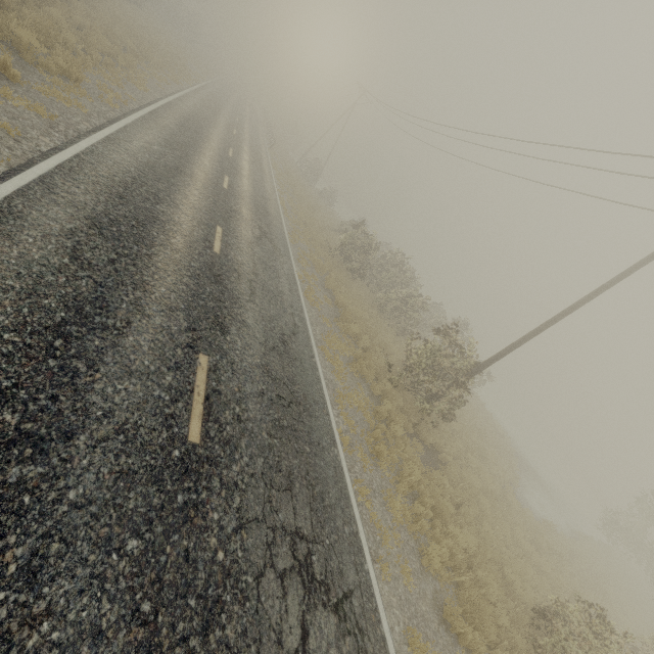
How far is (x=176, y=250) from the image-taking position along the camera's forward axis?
754 cm

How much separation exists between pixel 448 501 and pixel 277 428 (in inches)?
285

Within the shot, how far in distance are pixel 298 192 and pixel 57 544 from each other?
26728 mm

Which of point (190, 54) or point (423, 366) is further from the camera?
point (190, 54)

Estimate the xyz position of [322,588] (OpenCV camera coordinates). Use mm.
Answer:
(-65, 3715, 4652)

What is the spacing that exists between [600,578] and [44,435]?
25.8m

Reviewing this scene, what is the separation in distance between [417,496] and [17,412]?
8915 mm

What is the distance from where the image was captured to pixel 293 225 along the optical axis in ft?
64.5

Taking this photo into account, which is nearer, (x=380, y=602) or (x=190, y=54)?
(x=380, y=602)

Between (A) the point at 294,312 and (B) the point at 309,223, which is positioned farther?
(B) the point at 309,223

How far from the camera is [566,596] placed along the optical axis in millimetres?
11727

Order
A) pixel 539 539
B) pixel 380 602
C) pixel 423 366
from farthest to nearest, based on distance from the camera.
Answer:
pixel 539 539 → pixel 423 366 → pixel 380 602

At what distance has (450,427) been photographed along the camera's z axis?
1573 cm

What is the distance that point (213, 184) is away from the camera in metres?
12.6

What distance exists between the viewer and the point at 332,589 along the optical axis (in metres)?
4.78

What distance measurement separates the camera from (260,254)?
11.4 metres

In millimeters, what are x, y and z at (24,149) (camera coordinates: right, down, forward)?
(-5900, -3452, 6367)

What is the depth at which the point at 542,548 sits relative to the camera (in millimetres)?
13211

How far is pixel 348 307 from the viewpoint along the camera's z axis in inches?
627

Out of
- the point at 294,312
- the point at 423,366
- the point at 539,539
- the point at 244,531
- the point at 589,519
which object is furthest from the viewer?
the point at 589,519

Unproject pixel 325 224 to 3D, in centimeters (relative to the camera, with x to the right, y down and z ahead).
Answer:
(-13, -877, 2794)
